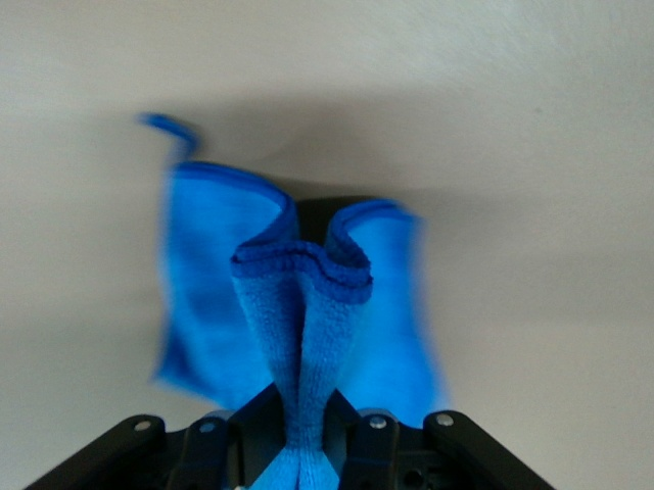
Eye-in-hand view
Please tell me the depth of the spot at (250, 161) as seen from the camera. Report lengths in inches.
7.8 inches
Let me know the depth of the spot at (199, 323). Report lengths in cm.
20.7 centimetres
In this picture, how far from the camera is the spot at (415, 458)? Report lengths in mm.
100 millimetres
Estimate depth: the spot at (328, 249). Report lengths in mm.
141 millimetres
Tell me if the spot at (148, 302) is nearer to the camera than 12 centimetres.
no
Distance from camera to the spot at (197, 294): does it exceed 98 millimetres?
yes
